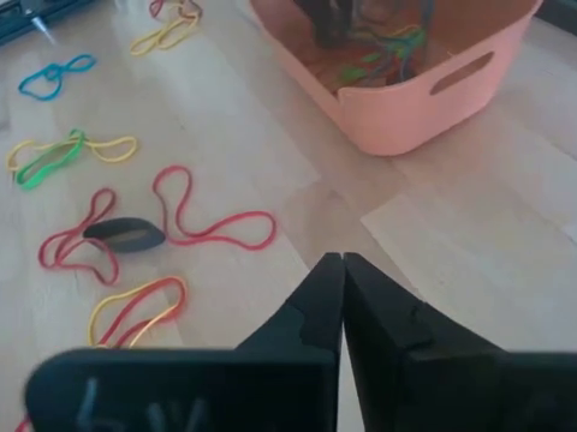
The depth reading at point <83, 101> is 432 millimeters.
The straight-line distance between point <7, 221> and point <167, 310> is 198 millimeters.
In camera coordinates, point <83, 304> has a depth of 285 millimeters.
